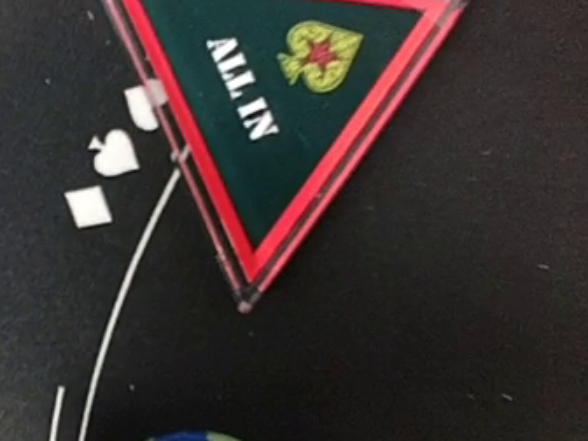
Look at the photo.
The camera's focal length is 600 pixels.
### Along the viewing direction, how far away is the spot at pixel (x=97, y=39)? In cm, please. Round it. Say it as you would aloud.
Ten centimetres

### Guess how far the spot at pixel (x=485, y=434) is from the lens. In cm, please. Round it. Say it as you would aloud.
Eleven centimetres

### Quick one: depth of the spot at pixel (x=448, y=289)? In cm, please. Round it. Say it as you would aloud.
Eleven centimetres

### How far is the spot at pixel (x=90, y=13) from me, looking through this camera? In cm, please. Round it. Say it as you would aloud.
Ten centimetres

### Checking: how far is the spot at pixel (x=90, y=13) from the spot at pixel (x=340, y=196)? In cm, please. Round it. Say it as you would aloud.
Six centimetres

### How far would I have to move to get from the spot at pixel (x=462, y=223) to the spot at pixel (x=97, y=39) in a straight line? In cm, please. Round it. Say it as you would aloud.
Eight centimetres

